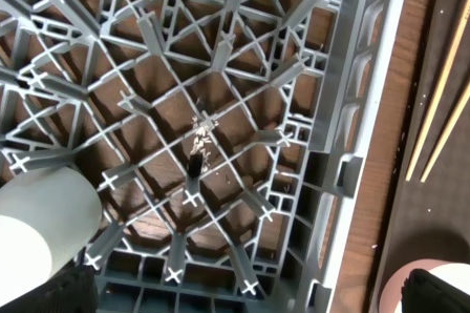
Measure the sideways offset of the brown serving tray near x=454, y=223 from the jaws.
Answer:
Maybe 21.8 cm right.
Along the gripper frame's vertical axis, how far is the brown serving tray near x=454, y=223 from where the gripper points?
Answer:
It's 14.4 cm down.
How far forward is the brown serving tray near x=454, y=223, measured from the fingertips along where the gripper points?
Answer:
Something like 22.7 cm.
